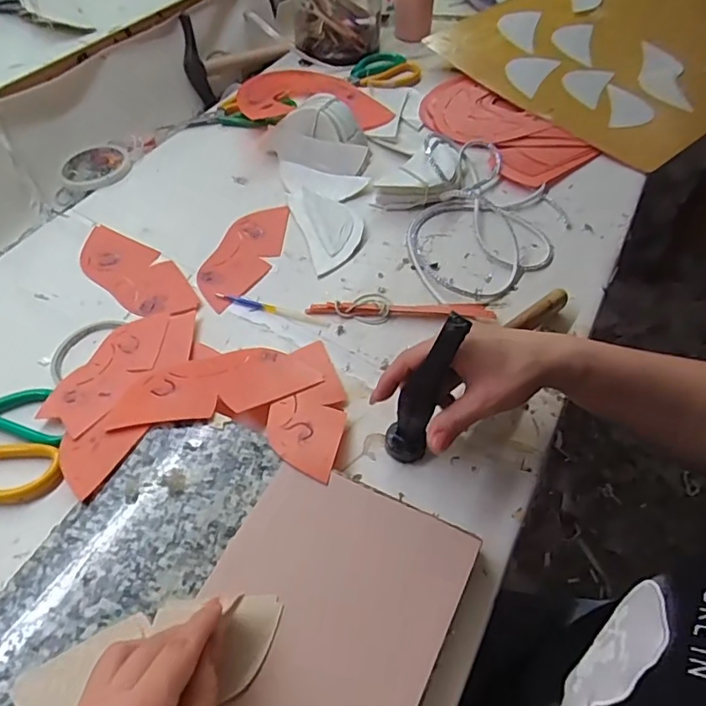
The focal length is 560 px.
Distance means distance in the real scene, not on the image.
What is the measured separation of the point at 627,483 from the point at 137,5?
1285mm

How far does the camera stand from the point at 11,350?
1.772 ft

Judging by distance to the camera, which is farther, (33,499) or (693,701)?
(33,499)

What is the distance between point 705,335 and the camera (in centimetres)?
155.5

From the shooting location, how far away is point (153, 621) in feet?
1.197

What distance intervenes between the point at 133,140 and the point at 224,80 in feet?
0.761

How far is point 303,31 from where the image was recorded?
0.933m

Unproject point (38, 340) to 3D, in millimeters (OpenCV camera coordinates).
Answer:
(-310, -12, 549)

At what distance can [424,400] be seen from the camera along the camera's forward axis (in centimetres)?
46.4

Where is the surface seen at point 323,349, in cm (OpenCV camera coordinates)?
(-2.9, -0.4, 54.3)

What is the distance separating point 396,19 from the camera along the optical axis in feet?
3.303

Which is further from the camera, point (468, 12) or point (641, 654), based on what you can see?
point (468, 12)

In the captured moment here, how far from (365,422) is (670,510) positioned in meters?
0.999

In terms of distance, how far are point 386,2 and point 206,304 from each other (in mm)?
729

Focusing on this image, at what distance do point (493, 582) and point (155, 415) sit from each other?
0.972ft

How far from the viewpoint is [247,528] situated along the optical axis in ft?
1.344

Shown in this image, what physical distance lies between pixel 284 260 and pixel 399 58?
52.8 centimetres

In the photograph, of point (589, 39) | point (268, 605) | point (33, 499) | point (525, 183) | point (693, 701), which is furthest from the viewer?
point (589, 39)

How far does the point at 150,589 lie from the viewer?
37.9 cm

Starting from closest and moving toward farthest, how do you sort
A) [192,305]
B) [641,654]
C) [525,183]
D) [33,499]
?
[641,654] < [33,499] < [192,305] < [525,183]

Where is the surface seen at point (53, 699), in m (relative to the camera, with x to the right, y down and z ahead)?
(-0.180, 0.208, 0.335)

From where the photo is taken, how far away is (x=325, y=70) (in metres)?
0.883

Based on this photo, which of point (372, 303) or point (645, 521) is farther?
point (645, 521)
